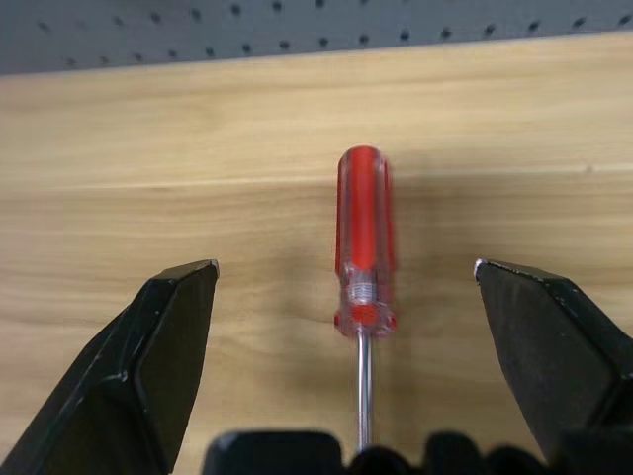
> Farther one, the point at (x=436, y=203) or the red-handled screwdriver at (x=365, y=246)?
the point at (x=436, y=203)
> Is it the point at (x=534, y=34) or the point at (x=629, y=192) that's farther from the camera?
the point at (x=534, y=34)
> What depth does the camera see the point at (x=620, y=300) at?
13.8 cm
